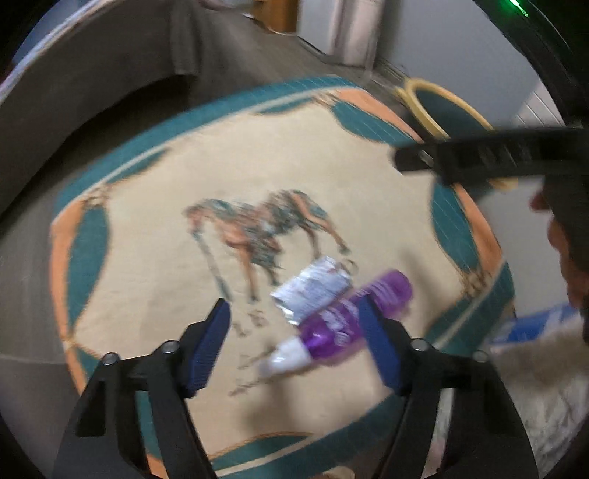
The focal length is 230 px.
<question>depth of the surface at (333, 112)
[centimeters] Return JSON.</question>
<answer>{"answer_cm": 25.7}</answer>
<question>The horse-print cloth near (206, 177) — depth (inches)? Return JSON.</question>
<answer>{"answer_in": 8.4}</answer>
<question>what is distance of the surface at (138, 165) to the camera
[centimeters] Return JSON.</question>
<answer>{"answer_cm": 20.6}</answer>
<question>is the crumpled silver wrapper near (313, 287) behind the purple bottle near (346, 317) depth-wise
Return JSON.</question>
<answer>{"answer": true}</answer>
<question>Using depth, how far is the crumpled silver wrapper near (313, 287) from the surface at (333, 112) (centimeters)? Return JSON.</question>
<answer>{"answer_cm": 22.3}</answer>
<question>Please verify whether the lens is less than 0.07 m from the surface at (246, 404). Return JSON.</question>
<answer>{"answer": false}</answer>
